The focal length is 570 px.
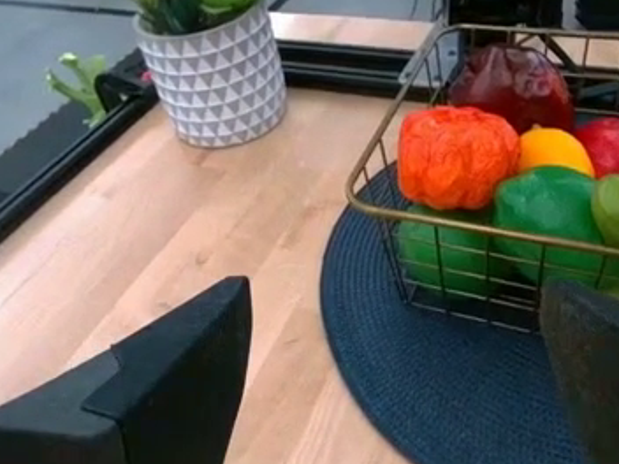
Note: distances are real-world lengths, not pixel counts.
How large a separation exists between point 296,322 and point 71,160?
32.6cm

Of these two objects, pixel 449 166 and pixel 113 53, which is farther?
pixel 113 53

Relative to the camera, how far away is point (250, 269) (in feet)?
1.52

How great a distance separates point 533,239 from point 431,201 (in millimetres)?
74

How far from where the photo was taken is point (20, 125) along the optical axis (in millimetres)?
2452

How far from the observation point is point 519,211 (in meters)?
0.30

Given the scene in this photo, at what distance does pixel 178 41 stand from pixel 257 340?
10.94 inches

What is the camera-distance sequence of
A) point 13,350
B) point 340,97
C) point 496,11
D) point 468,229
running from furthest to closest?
point 340,97
point 496,11
point 13,350
point 468,229

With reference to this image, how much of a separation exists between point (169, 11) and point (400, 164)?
287 mm

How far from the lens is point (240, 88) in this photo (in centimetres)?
54.9

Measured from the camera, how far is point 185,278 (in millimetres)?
469

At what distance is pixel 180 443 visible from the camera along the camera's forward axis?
76mm

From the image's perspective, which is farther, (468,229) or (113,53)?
(113,53)

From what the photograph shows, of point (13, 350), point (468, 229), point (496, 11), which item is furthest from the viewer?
point (496, 11)

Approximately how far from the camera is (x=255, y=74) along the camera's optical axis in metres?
0.55

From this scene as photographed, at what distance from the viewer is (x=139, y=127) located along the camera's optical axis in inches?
25.51

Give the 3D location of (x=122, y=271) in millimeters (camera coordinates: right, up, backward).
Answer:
(-156, -33, -487)

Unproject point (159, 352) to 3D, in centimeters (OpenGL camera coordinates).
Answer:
(-1.9, -1.5, -7.5)

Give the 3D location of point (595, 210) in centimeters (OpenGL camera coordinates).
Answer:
(13.8, 1.1, -26.7)

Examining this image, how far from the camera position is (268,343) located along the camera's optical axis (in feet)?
1.34

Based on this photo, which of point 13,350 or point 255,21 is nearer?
point 13,350

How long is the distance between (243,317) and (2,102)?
9.635ft

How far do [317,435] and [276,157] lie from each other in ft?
0.96
